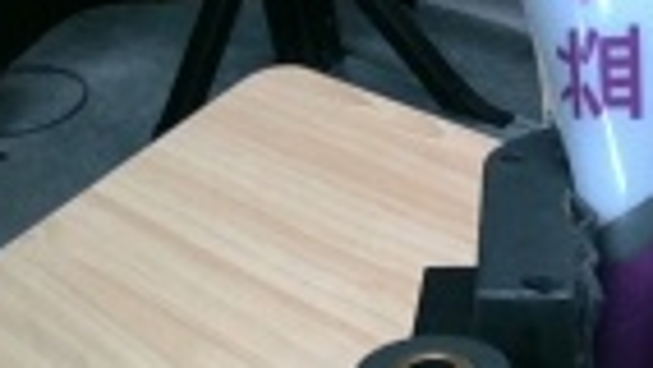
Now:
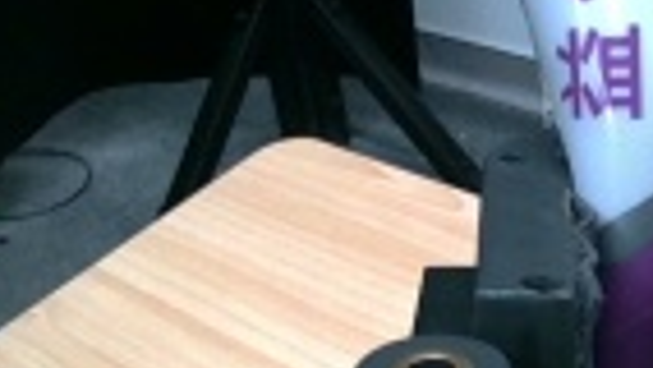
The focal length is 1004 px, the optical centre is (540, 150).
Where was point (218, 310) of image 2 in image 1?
[209, 232]
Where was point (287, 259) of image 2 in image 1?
[275, 184]
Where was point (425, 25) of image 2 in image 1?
out of view
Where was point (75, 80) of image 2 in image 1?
out of view
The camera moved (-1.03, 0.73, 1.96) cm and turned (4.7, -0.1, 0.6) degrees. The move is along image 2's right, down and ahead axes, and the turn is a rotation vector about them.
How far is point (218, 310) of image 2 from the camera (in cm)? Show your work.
Same point in image 1: (209, 232)
Lens distortion: small
With the camera's turn undone = (209, 232) rotated by (-4.7, 0.1, -0.6) degrees = (209, 319)
Disparity in x = 209 - 218 = -9 px, too small to triangulate
Depth: about 44.7 cm
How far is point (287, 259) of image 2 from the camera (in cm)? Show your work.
Same point in image 1: (275, 184)
Lens distortion: small
With the camera's turn undone = (275, 184) rotated by (-4.7, 0.1, -0.6) degrees = (276, 270)
Disparity in x = 276 - 287 = -11 px
Pixels from centre = 276 - 540 = -264 px
Depth = (focal length * move right - pixels from centre * move ahead) / disparity = (1004 * (-1.03) - (-264) * 1.96) / (-11) = (-1034.12 - (-517.44)) / (-11) = -516.68 / (-11) = 47.0 cm
